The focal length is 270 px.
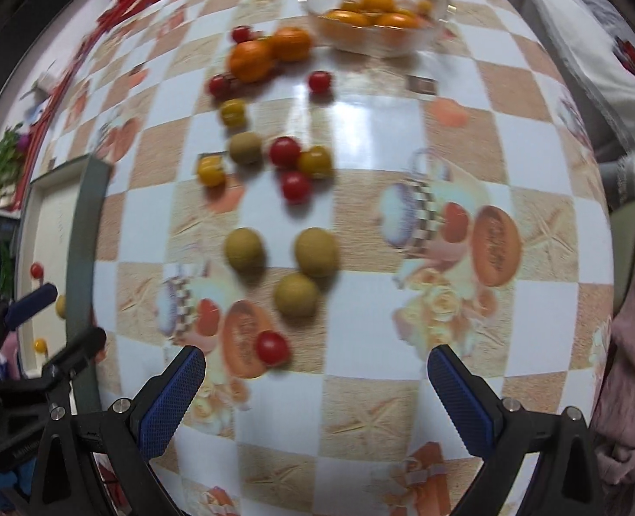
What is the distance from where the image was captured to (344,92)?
0.18m

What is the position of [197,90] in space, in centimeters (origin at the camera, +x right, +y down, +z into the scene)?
(-11.4, -16.2, 20.0)

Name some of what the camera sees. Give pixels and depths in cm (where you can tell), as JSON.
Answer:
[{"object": "glass bowl", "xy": [426, 37]}, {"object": "red tomato", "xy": [273, 348], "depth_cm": 14.7}, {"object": "pink cloth", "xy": [630, 366]}]

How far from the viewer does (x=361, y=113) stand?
6.79 inches

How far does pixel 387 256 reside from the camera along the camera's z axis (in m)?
0.16

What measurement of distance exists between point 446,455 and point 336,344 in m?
0.12

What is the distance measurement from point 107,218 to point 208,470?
0.25 metres

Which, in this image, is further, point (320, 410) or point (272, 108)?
point (272, 108)

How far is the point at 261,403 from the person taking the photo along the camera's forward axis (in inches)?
6.36

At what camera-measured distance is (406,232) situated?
0.522 feet

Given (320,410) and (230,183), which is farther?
(230,183)

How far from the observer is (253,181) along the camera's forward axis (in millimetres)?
179

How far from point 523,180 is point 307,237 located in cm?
16.2

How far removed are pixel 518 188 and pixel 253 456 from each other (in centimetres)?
28.0

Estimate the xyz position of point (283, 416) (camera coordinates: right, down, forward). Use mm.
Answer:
(-23, 108, 158)

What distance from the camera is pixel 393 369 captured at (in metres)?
0.15

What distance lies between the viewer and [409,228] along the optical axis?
159 mm
